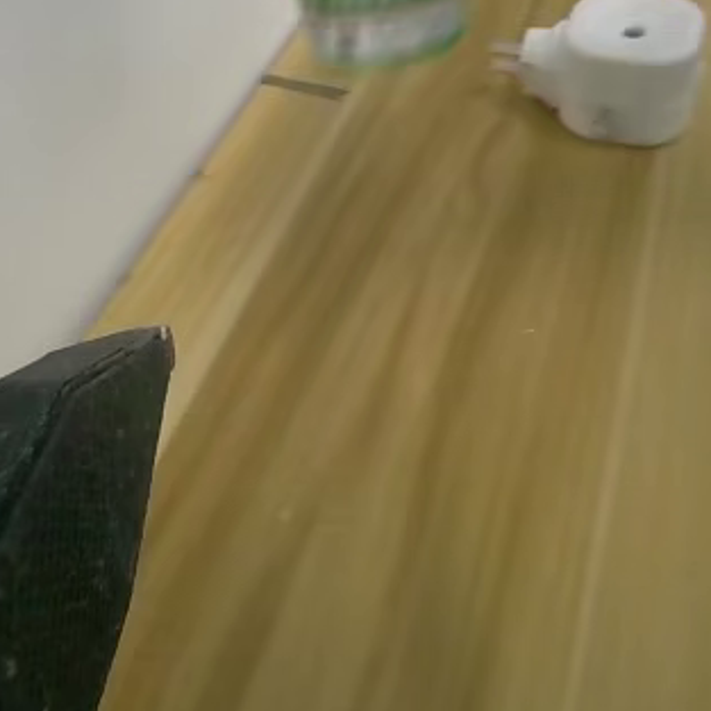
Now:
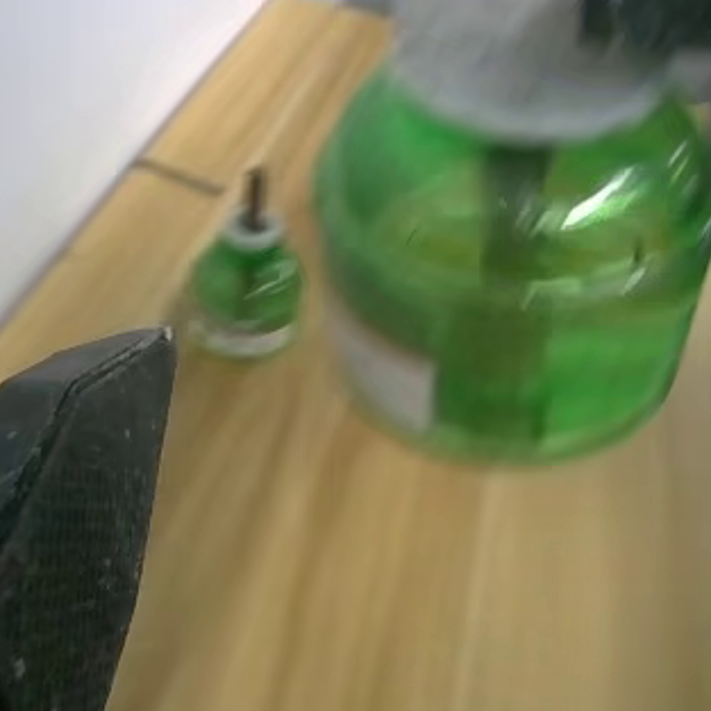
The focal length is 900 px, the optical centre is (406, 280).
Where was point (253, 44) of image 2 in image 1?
out of view
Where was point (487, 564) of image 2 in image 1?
[630, 423]
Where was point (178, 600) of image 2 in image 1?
[310, 482]
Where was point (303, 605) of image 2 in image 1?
[433, 478]
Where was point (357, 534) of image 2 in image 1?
[489, 405]
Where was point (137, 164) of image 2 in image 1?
[263, 81]
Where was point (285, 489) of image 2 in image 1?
[413, 368]
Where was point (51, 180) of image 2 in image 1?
[165, 103]
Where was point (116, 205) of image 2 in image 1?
[244, 123]
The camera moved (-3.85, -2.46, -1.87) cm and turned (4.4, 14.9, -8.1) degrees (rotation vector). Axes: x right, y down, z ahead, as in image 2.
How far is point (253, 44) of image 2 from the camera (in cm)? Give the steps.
In image 1: out of view, so can't triangulate
Depth ~ 52.1 cm
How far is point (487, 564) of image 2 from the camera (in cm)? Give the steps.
In image 1: (630, 423)
Lens distortion: small
Without the rotation = (630, 423) rotated by (-4.4, -14.9, 8.1) degrees = (367, 504)
Parallax in x = 367 - 487 = -120 px
Pixels from centre = 367 - 406 = -39 px
Depth = (focal length * move right - pixels from centre * move ahead) / parallax = (900 * (-3.85) - (-39) * (-1.87)) / (-120) = (-3465 - 72.93) / (-120) = -3537.93 / (-120) = 29.5 cm
